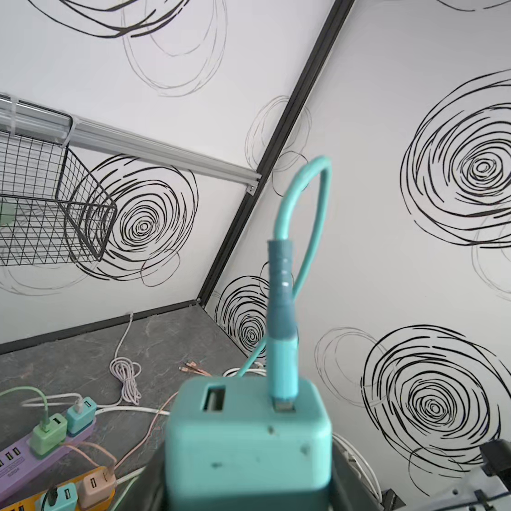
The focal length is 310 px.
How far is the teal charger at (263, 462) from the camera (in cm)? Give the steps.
True span ≈ 3.9 cm
Opposite edges: (165, 462), (330, 462)
Apparent span = 330 − 165 = 165 px
Distance from the camera = focal length × true span / apparent span = 310 × 3.9 / 165 = 7.3 cm
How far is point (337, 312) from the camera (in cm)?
80.3
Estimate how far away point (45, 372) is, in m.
0.588
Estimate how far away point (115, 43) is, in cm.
45.4
